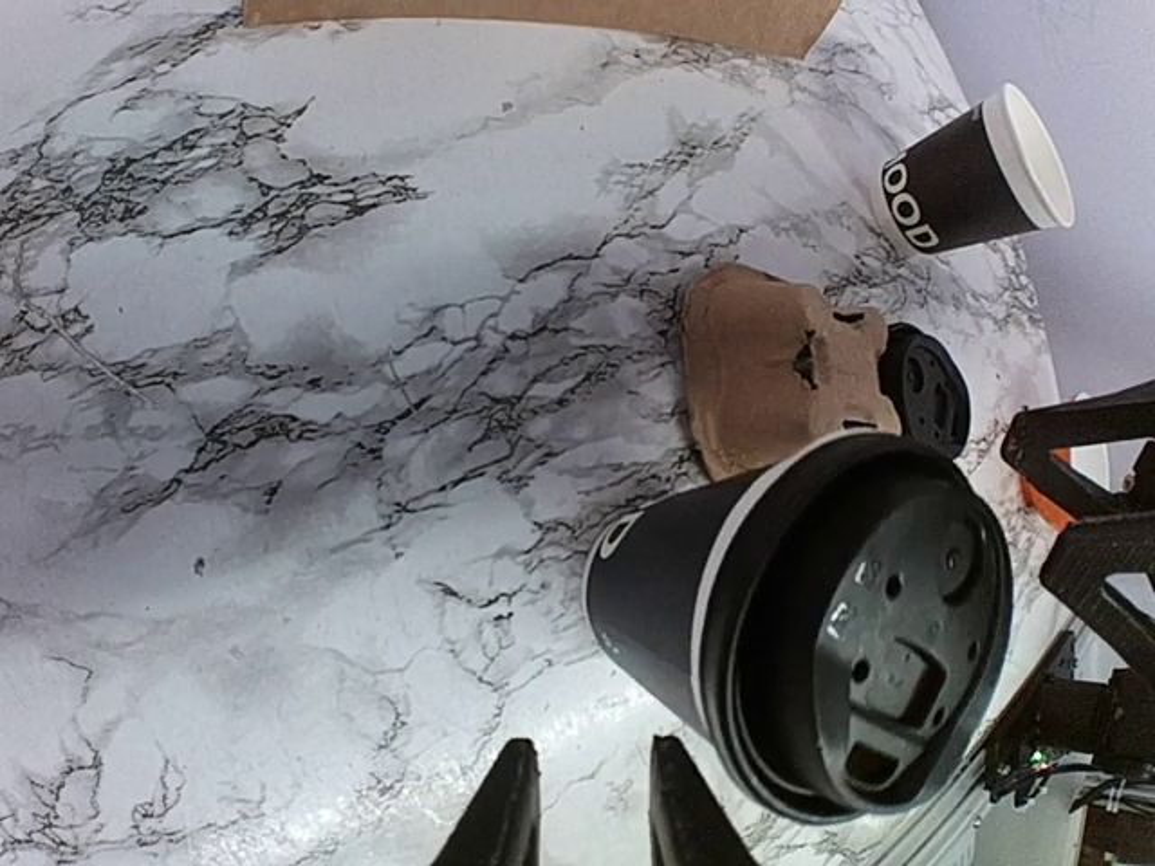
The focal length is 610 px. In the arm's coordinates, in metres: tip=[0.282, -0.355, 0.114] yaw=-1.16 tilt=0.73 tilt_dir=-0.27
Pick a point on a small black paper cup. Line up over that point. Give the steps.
Small black paper cup: pixel (984, 179)
Spot straight below the gripper: (435, 645)
Gap right in the picture: about 0.252 m
Gap up in the picture: about 0.206 m
Picture right, in the arm's axes = (cos(yaw), sin(yaw)) = (cos(-1.16), sin(-1.16)) = (0.399, -0.917)
Picture up, in the arm's axes = (-sin(yaw), cos(yaw)) = (0.917, 0.399)
Move = gap right * picture right + gap up * picture up = 0.252 * (0.399, -0.917) + 0.206 * (0.917, 0.399) = (0.289, -0.149) m
Goal = tip + move = (0.282, -0.355) + (0.289, -0.149) = (0.571, -0.504) m
Distance to move = sqrt(0.289^2 + (-0.149)^2) = 0.325 m
Lined up already (within 0.02 m)? 0.325 >= 0.02, so no
